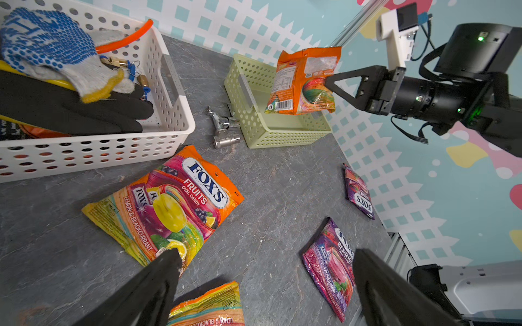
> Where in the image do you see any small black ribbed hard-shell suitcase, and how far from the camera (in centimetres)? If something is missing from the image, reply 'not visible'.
not visible
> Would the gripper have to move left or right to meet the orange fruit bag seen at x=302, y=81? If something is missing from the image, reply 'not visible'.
Right
